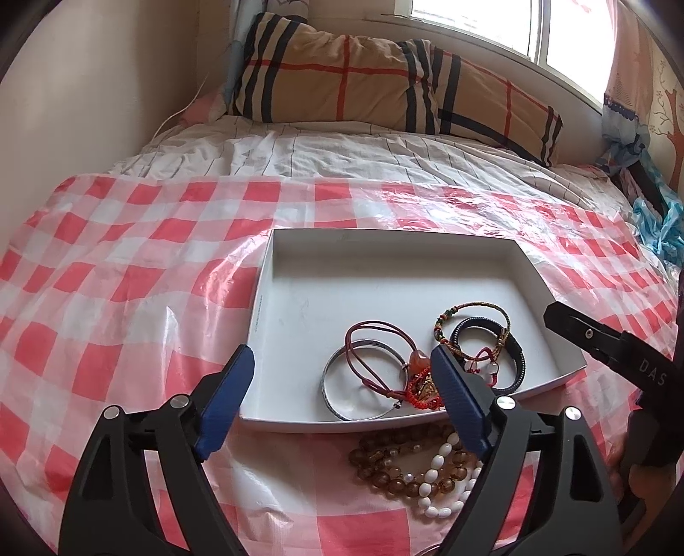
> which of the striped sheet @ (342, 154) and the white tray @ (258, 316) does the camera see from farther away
The striped sheet, by depth.
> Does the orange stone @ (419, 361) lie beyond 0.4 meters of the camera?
no
